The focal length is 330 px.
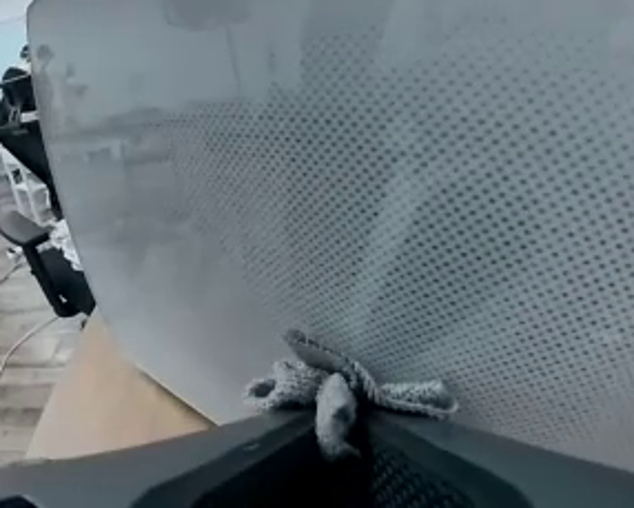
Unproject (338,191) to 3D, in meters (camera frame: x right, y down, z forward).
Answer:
(0.006, -0.019, 0.103)

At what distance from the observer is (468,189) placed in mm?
87

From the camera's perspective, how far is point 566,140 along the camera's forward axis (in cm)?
7.0

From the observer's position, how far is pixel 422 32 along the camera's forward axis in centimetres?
7.9

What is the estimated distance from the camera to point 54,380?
117.0 centimetres

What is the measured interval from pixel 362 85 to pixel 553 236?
0.226 ft

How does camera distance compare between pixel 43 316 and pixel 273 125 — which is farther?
pixel 43 316

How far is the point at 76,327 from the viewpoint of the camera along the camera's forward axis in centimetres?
144.6

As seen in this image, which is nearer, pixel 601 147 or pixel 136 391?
pixel 601 147

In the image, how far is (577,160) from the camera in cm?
7.0

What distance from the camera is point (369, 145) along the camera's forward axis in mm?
96

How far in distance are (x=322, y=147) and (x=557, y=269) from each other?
7.8 cm

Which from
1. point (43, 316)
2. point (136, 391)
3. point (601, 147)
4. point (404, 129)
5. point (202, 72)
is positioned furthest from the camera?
point (43, 316)

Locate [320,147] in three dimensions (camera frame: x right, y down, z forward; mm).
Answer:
(1, -33, 102)

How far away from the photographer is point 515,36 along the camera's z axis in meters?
0.068

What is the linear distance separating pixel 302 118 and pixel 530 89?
6.7 centimetres

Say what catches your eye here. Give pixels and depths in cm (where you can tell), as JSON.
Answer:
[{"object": "microwave", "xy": [575, 125], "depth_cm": 6.7}, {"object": "grey cloth", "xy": [346, 395]}]

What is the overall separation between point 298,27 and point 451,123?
5.7cm
